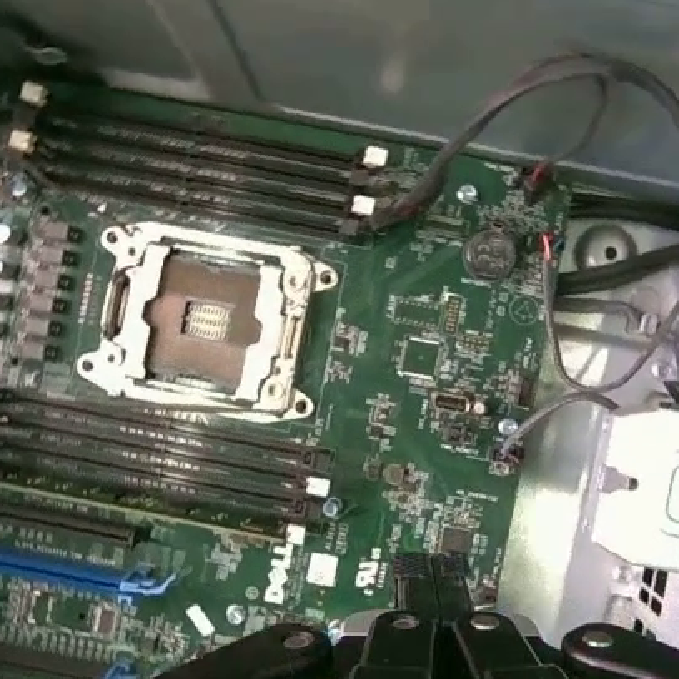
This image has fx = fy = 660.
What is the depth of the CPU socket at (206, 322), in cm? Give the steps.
Physical size ≈ 8.6 cm
Edges: (103, 304), (302, 339)
Size in pixels = √((302 − 103)² + (339 − 304)²) = 202 px
Distance = focal length × physical size ÷ size in pixels = 660 × 8.6 ÷ 202 = 28.1 cm
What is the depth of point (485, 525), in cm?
28.2
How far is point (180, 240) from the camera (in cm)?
28.1
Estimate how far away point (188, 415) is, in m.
0.281
